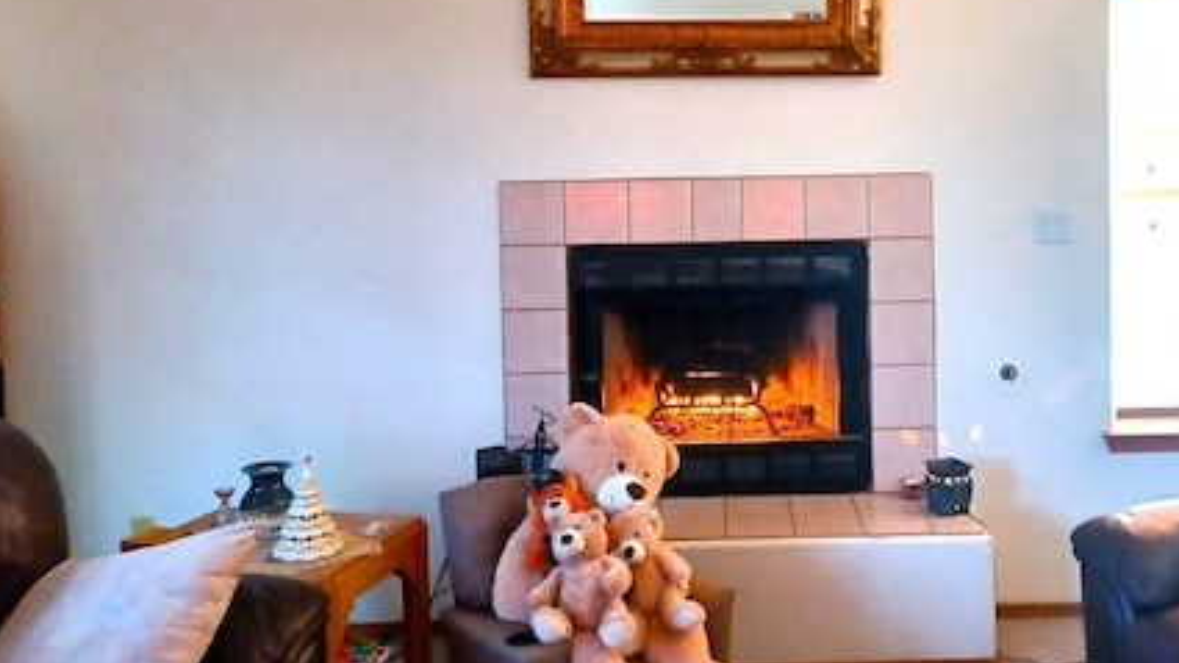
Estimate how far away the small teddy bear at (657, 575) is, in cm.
243.8
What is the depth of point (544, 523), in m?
2.45
